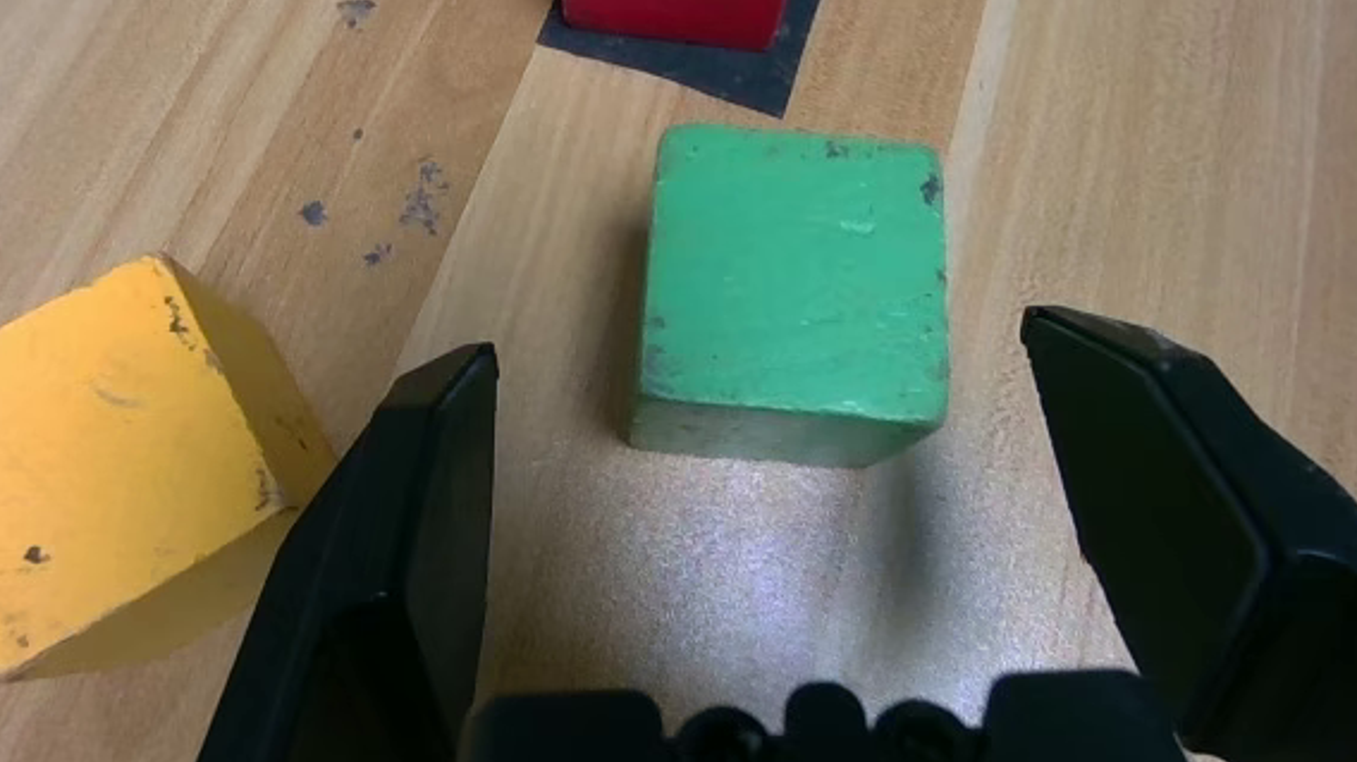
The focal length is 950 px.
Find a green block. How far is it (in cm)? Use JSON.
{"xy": [791, 292], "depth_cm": 12.7}
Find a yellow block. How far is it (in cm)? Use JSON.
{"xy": [94, 455], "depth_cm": 11.5}
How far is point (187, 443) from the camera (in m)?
0.117
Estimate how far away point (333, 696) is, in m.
0.074
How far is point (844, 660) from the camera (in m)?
0.150
